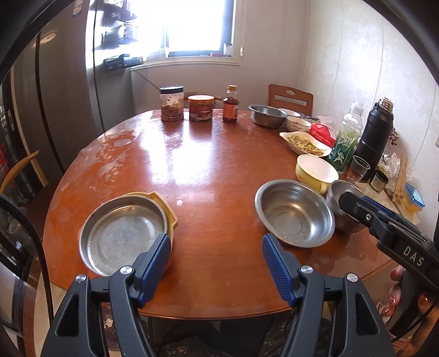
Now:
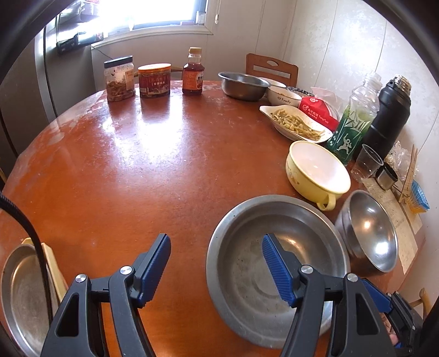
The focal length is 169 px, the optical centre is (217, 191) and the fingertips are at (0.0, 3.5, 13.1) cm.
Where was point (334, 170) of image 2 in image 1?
[329, 173]
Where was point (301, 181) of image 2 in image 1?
[304, 177]
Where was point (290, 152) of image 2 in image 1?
[298, 161]
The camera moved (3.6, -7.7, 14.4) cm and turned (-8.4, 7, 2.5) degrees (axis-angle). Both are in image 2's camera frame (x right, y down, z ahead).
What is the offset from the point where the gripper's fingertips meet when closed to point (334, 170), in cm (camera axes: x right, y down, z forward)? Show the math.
Match in image 1: (329, 173)
Lens distortion: too large to triangulate
Depth ≈ 23.6 cm
Right of the camera ≈ 19.8 cm
Down from the camera ≈ -3.7 cm
From the fingertips = (right, down, depth) - fingertips = (19.8, -3.7, 23.6) - (0.0, 3.5, 13.1) = (19.8, -7.2, 10.5) cm
Is that point where the fingertips would close? no
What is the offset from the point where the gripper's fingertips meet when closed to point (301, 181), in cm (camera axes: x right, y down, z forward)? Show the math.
Match in image 1: (304, 177)
Lens distortion: too large to triangulate
Depth ≈ 20.4 cm
Right of the camera ≈ 11.1 cm
Down from the camera ≈ -1.3 cm
From the fingertips = (right, down, depth) - fingertips = (11.1, -1.3, 20.4) - (0.0, 3.5, 13.1) = (11.1, -4.8, 7.3) cm
Is that point where the fingertips would close? no
